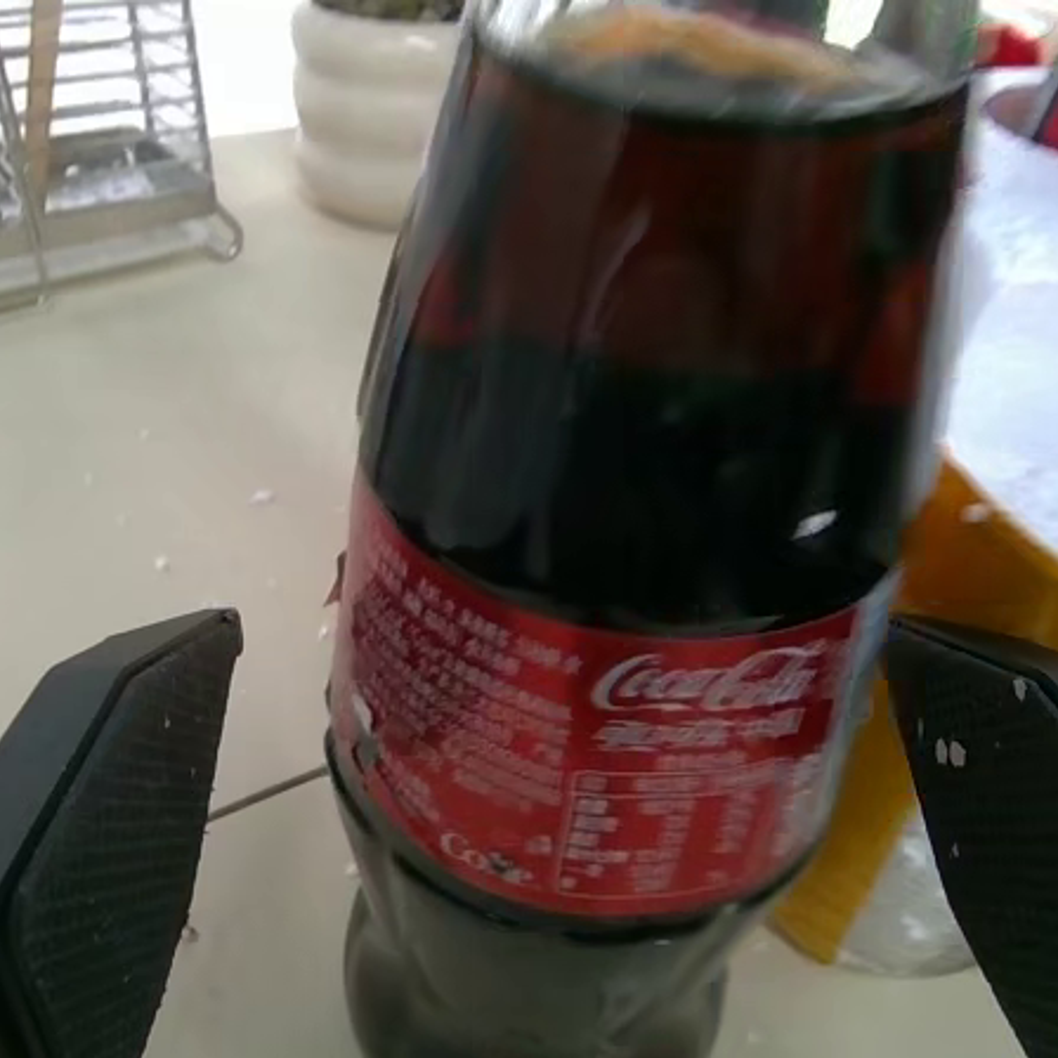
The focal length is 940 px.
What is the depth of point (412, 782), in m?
0.086
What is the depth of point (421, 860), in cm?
8.9
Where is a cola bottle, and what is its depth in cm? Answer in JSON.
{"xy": [674, 648], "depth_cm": 6.9}
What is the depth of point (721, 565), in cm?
6.8
